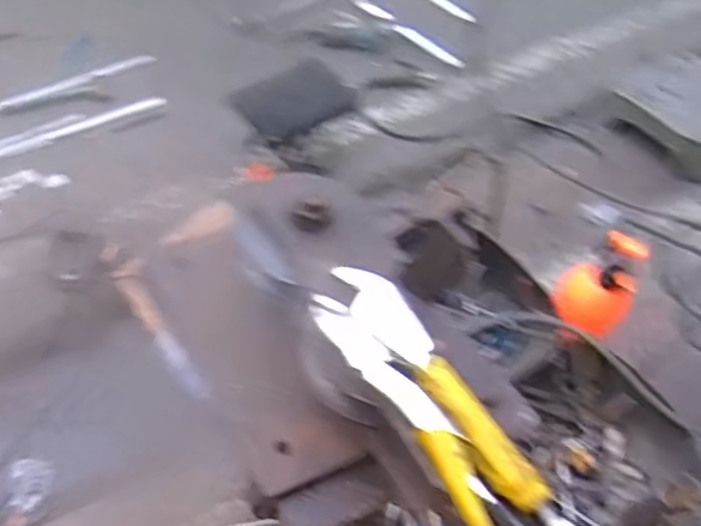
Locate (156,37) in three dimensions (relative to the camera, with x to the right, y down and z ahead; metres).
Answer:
(-0.731, -0.835, 2.671)

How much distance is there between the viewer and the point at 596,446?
5.110ft

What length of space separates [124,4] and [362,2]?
0.904 metres

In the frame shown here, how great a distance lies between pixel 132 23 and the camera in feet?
8.866

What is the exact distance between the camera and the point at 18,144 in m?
1.959

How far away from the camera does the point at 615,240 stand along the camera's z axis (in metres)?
1.662

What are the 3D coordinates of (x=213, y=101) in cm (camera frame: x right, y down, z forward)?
(-52.1, -60.2, 270.2)

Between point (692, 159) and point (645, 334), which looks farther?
point (692, 159)

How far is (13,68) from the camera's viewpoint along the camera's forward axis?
102.42 inches

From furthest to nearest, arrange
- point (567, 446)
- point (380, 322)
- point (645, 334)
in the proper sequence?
1. point (645, 334)
2. point (567, 446)
3. point (380, 322)

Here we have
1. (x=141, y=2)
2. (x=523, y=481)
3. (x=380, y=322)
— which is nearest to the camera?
(x=523, y=481)

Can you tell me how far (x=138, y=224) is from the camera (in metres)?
1.843

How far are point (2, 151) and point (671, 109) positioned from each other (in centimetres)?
211.2

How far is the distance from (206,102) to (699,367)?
73.28 inches

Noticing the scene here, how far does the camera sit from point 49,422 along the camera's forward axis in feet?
5.106

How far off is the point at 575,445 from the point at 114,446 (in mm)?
999

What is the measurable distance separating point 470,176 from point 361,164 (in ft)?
2.168

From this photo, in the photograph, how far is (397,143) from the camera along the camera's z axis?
8.130 feet

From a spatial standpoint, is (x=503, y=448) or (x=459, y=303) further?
(x=459, y=303)

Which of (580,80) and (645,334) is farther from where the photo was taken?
(580,80)

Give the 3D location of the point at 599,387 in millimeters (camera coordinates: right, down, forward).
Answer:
(524, 275, 1618)

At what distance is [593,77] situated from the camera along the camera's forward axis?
8.163ft

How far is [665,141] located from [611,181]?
190mm
